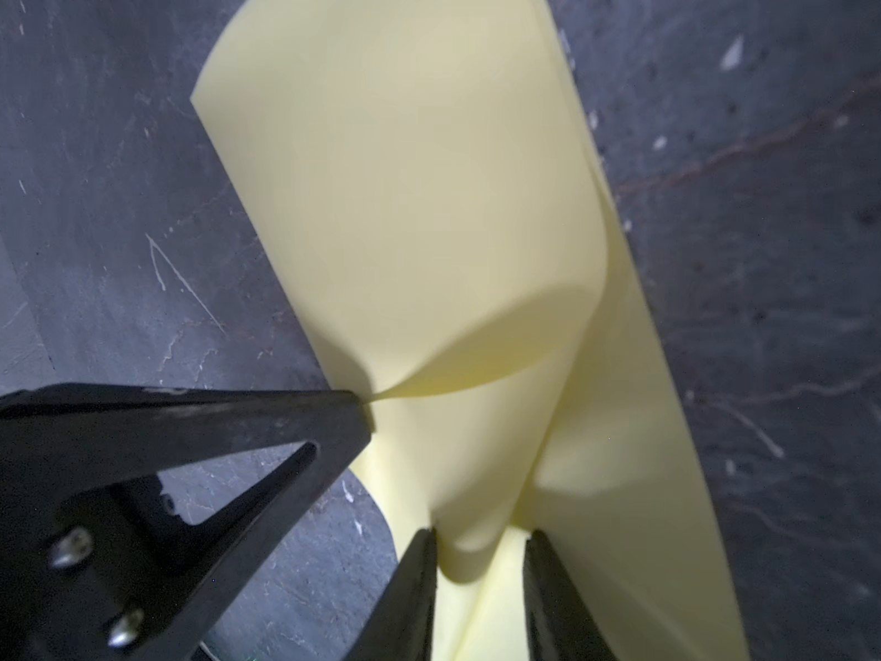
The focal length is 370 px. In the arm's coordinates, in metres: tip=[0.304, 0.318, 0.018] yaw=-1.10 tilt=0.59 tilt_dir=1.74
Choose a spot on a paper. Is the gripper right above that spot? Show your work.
Paper: at (395, 121)
Spot straight below the gripper: (487, 536)
Error right in the image ≈ -0.023 m
Error up in the image ≈ 0.093 m
Image right, in the arm's axes = (cos(yaw), sin(yaw)) = (cos(-1.10), sin(-1.10)) = (0.454, -0.891)
Image up, in the arm's axes = (-sin(yaw), cos(yaw)) = (0.891, 0.454)
Move = error right * image right + error up * image up = -0.023 * (0.454, -0.891) + 0.093 * (0.891, 0.454) = (0.072, 0.063) m
Goal = tip + move = (0.304, 0.318) + (0.072, 0.063) = (0.376, 0.381) m
Distance to move = sqrt(0.072^2 + 0.063^2) = 0.096 m
Lined up (within 0.02 m)? 0.096 >= 0.02, so no
